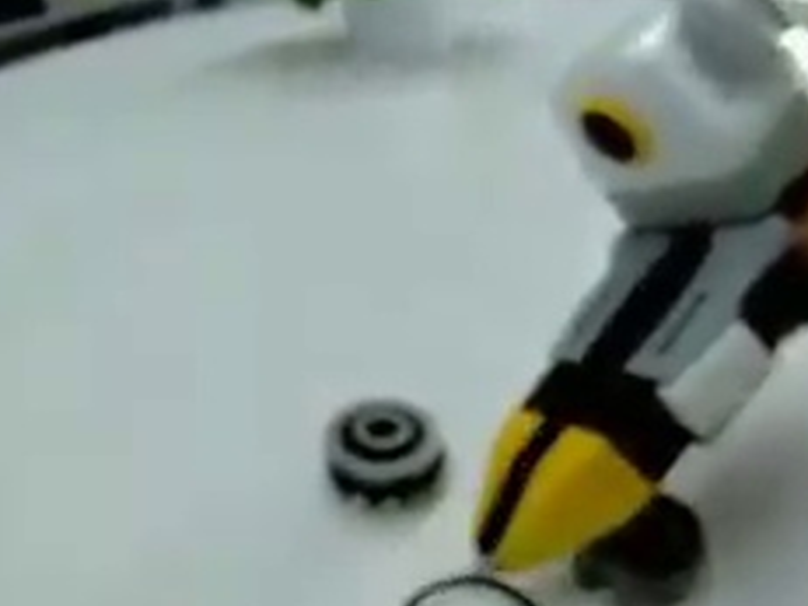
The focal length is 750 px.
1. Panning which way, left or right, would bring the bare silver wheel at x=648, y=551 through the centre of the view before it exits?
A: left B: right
B: right
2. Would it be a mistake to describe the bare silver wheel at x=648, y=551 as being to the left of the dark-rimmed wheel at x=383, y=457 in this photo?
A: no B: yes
B: yes
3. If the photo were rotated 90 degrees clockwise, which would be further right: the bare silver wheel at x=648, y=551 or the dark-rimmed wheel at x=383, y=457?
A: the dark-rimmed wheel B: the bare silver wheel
A: the dark-rimmed wheel
